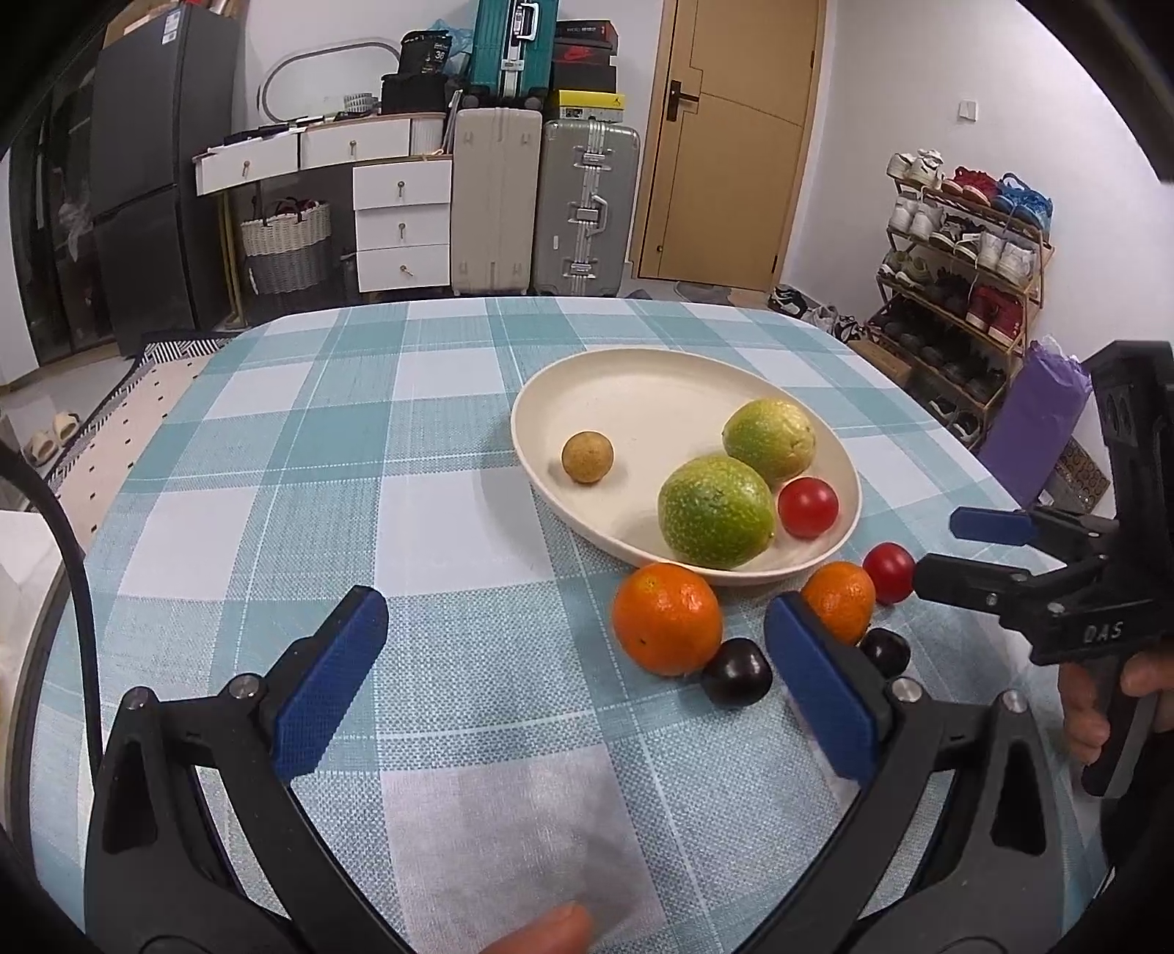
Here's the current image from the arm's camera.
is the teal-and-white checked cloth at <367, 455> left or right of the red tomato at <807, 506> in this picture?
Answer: Left
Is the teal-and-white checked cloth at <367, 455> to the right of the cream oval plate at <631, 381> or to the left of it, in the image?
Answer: Left
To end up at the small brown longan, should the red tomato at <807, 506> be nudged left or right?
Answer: Left
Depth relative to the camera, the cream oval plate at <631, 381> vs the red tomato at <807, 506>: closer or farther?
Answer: Farther
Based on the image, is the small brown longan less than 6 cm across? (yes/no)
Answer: Yes
